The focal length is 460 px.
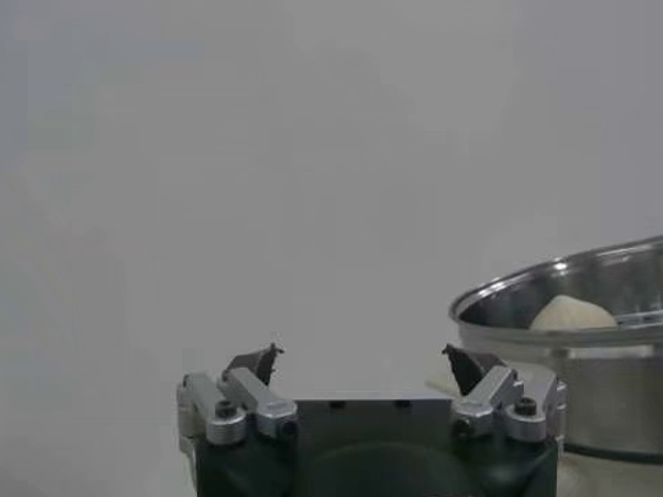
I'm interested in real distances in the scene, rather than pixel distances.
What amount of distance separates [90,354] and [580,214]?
742 mm

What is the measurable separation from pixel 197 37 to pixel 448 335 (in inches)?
21.33

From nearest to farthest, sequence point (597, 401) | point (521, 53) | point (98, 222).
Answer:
point (597, 401) → point (98, 222) → point (521, 53)

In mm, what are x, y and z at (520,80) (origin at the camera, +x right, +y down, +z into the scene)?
(287, -255, 688)

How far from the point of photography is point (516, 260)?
26.85 inches

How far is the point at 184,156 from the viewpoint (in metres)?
0.61

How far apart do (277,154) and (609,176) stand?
52.2 cm

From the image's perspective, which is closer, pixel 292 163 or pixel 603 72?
pixel 292 163

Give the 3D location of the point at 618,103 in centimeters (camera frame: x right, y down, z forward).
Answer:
(45.7, -23.0, 71.8)

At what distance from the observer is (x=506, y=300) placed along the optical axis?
0.42 m

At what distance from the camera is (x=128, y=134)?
0.60 m

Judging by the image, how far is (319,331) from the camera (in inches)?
25.19

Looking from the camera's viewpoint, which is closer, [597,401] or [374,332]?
[597,401]

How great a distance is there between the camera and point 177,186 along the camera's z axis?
2.006 ft

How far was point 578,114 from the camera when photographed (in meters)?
0.70

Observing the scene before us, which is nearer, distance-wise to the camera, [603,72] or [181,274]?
[181,274]

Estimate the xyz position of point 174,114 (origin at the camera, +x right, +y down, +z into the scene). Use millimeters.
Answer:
(-209, -178, 610)

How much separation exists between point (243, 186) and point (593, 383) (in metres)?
0.49

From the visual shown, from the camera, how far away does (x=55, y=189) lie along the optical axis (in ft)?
1.94

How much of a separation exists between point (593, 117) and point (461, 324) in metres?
0.56

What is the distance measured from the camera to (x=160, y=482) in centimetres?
61.4

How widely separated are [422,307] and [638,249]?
29.5 cm

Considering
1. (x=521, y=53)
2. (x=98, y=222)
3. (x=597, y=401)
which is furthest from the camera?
(x=521, y=53)
